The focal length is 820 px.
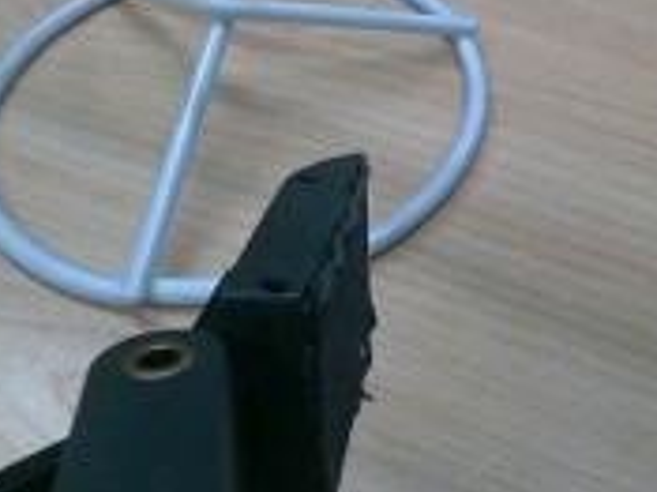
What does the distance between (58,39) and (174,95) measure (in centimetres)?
4.6

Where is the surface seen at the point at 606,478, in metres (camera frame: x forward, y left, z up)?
(0.151, -0.052, -0.043)

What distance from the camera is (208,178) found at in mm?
209

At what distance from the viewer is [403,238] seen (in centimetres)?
18.9

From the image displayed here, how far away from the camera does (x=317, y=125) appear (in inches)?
8.52

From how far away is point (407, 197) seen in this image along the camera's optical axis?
7.78 inches

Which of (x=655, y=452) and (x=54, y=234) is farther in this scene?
(x=54, y=234)

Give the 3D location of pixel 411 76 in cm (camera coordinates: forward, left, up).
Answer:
(22.4, -2.3, 4.7)

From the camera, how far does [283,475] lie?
0.079m

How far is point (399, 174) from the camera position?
7.97 inches

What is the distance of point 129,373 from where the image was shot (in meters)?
0.072

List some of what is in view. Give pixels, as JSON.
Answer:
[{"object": "white wire rack", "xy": [185, 129]}]

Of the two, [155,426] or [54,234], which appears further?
[54,234]

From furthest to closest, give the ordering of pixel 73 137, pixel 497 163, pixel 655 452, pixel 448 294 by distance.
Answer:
pixel 73 137 → pixel 497 163 → pixel 448 294 → pixel 655 452

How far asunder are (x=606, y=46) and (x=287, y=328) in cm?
18.3

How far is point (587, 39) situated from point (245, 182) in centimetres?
10.7

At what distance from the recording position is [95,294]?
7.37 inches

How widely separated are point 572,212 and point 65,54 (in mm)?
151
